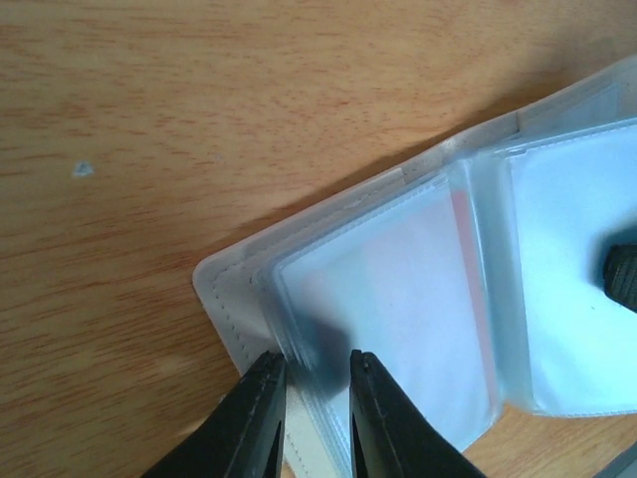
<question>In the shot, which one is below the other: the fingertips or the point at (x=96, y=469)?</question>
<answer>the point at (x=96, y=469)</answer>
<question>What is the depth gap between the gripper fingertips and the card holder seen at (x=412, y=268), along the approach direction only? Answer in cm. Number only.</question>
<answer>2.1</answer>
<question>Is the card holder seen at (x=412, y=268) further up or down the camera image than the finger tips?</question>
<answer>up</answer>
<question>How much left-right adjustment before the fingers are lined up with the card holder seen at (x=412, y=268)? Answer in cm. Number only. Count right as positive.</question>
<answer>+2.6</answer>
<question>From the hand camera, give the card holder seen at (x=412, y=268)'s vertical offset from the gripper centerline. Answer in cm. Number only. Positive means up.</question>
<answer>+1.8</answer>
